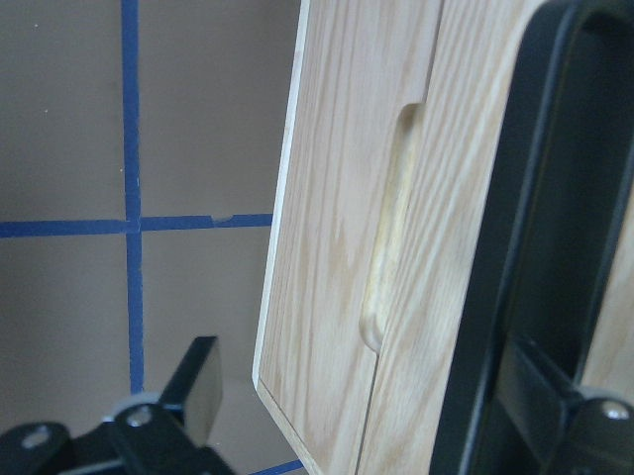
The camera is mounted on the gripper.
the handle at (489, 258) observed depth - 13.3 centimeters
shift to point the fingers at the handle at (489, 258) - right by 3.6 centimeters / up by 3.7 centimeters
